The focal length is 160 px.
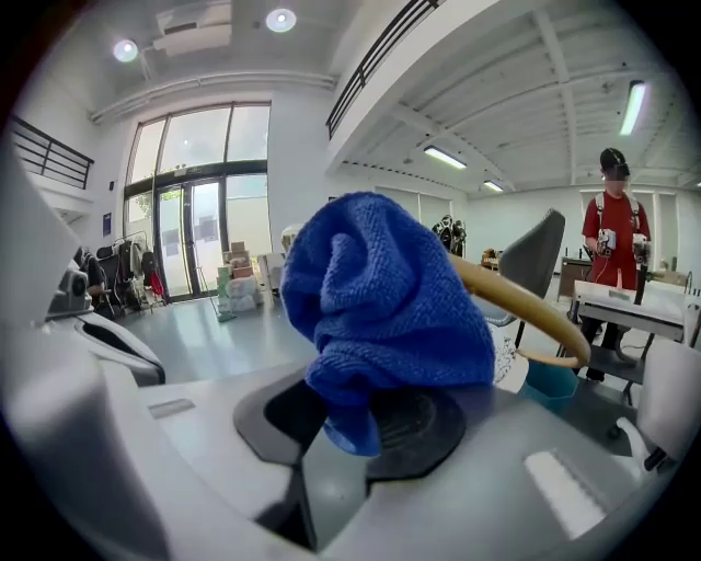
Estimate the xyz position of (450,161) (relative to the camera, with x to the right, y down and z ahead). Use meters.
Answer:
(1.713, -2.067, 2.344)

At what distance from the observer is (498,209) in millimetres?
4033

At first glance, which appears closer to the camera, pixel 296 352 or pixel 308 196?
pixel 296 352

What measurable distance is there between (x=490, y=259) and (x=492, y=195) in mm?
2096

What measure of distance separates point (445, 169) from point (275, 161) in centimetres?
380.6

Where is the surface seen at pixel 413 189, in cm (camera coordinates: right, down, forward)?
(159.1, -239.1, 401.5)

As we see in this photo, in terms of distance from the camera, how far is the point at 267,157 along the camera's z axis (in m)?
2.559

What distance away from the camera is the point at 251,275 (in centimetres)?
220.1

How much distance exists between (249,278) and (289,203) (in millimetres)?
1691

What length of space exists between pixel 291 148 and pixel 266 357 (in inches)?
141.23

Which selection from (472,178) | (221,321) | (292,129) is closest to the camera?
(221,321)

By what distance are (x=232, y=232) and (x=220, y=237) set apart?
0.259 m

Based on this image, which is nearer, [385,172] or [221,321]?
[221,321]

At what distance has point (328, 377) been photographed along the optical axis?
63 millimetres

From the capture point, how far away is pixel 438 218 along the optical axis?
4.618 m

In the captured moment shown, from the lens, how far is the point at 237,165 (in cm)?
255.0

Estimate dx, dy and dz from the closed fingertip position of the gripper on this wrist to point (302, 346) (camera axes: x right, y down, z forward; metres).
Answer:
(-0.406, 0.502, 1.134)

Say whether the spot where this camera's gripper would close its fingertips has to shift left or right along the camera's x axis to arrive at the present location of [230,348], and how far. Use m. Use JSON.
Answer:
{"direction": "left", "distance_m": 1.077}

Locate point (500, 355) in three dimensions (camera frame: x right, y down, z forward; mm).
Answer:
(293, 157, 250)

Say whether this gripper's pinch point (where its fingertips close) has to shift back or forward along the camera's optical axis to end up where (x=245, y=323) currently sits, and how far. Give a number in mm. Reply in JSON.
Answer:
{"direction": "forward", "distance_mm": 1554}

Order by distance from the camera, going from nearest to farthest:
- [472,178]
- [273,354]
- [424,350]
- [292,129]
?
[424,350], [273,354], [292,129], [472,178]

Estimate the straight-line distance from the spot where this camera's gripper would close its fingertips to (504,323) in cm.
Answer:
63.4

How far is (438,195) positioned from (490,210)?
1896 millimetres

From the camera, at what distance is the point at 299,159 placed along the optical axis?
278.6 centimetres

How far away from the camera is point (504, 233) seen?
13.249 feet

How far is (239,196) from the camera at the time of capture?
2.761 m

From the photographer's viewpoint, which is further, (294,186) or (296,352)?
(294,186)
